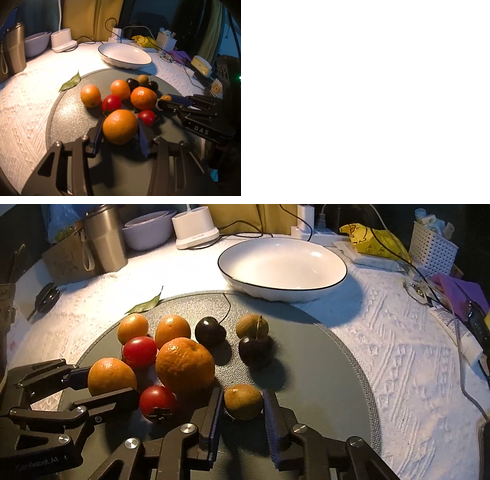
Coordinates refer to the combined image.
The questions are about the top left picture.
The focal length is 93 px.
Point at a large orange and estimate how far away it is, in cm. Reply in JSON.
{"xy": [143, 98], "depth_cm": 13.4}
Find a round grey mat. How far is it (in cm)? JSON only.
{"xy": [68, 120], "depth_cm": 11.9}
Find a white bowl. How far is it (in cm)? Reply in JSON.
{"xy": [125, 54], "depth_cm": 30.8}
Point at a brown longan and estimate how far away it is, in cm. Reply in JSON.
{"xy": [166, 98], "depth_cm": 15.6}
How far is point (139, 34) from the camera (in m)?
0.411
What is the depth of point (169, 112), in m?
0.170
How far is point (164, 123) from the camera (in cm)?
15.1
